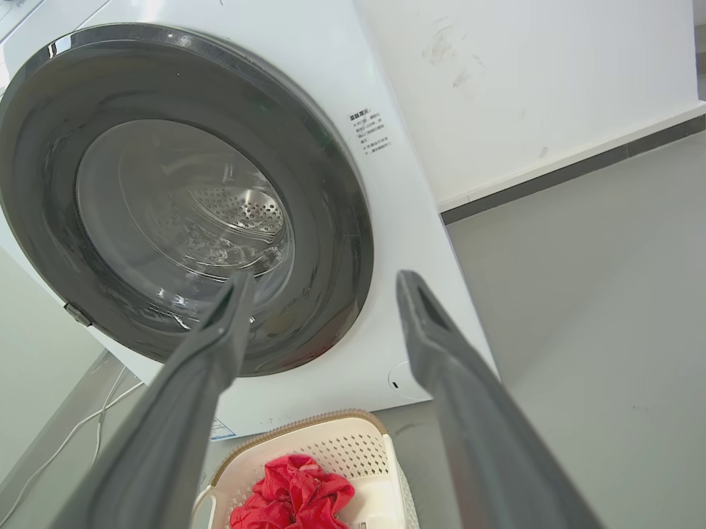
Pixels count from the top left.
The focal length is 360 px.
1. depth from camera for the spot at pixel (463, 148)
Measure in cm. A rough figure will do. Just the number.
100
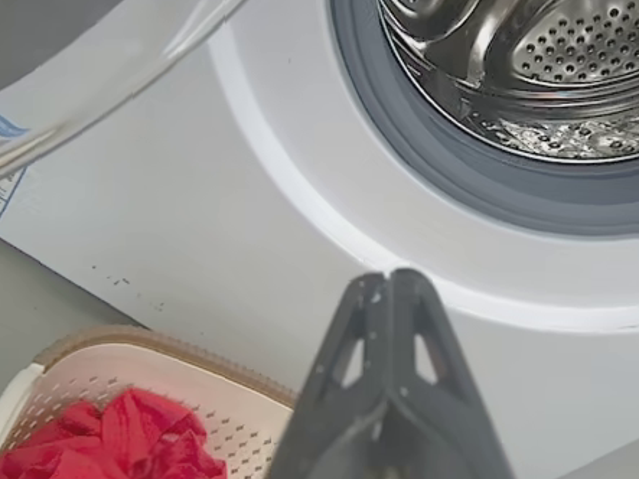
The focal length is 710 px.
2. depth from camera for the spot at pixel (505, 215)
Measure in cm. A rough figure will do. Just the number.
51
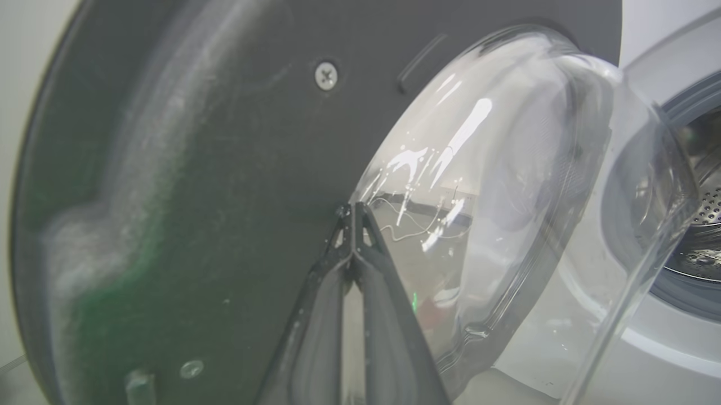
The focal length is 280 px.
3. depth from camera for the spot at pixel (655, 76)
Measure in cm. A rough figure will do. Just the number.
30
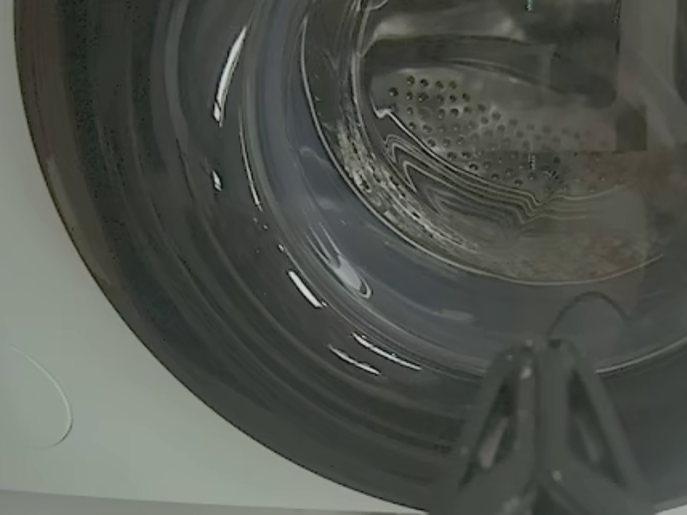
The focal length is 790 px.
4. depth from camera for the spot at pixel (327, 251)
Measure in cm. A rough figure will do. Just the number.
50
